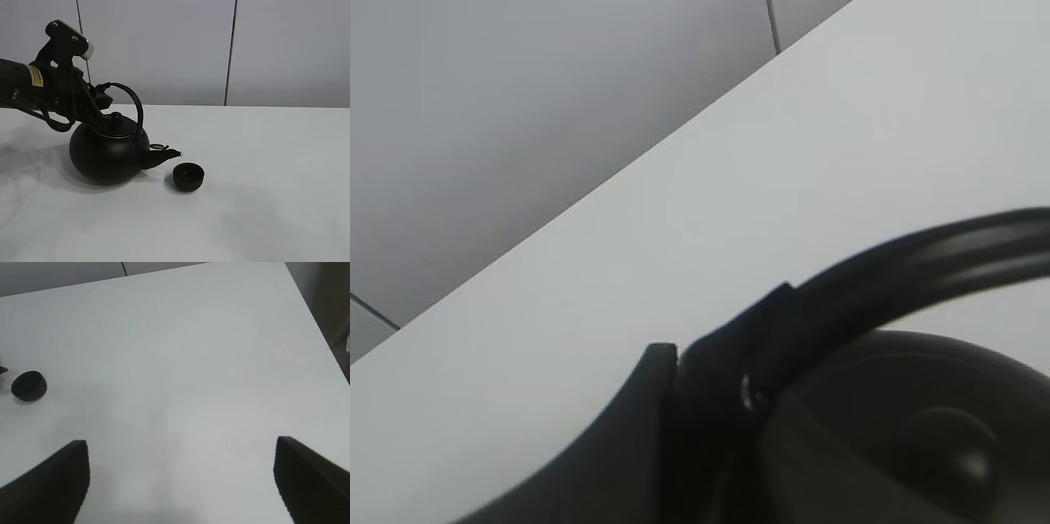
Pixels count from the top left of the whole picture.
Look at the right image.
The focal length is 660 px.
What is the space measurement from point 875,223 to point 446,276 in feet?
0.967

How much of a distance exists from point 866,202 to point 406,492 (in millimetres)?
271

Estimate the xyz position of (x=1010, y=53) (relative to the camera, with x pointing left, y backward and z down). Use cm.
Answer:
(-17.3, -38.2, -12.2)

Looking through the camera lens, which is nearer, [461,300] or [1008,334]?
[1008,334]

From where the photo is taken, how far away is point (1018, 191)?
32.2 centimetres

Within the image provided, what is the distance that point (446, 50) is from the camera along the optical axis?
388 millimetres

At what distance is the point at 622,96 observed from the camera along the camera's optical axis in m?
0.470

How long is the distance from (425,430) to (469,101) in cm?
19.5

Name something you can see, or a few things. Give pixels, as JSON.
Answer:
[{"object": "handle", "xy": [920, 264]}, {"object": "lid", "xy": [931, 435]}]

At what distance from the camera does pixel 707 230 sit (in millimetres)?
370

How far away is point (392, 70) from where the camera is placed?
37.8 centimetres

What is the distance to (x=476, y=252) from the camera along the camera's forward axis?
18.41 inches

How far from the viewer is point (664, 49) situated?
0.472m

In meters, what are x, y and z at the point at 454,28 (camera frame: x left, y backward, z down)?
(0.145, -0.386, -0.137)

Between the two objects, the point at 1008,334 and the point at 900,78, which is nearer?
the point at 1008,334

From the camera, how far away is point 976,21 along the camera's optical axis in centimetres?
40.8

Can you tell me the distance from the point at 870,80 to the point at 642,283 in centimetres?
18.6
